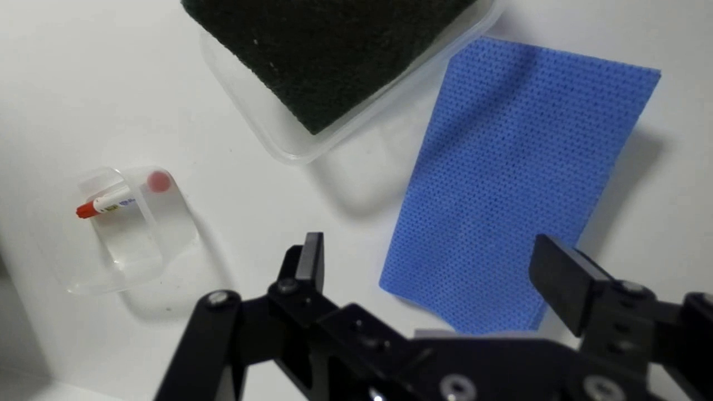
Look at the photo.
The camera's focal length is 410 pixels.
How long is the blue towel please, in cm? Somewhere around 20.7cm.
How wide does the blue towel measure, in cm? About 11.7cm across.
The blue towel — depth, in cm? Its depth is about 27.3cm.
